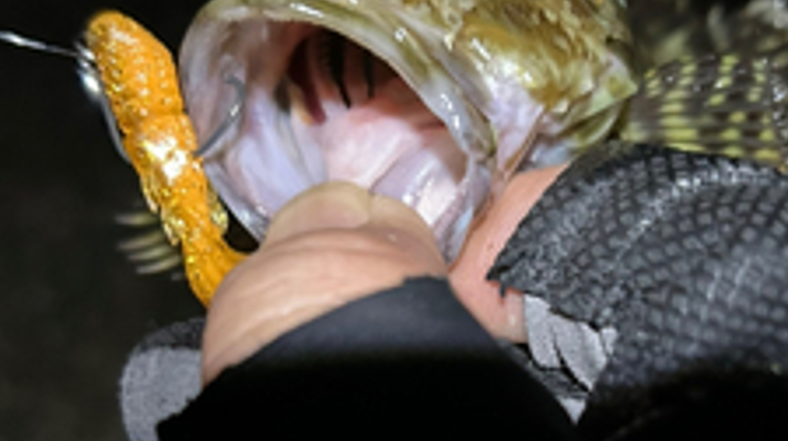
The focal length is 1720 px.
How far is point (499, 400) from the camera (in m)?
0.197
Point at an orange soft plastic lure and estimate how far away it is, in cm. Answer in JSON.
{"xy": [162, 145], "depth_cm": 25.3}
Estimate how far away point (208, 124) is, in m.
0.249
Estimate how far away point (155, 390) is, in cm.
26.3
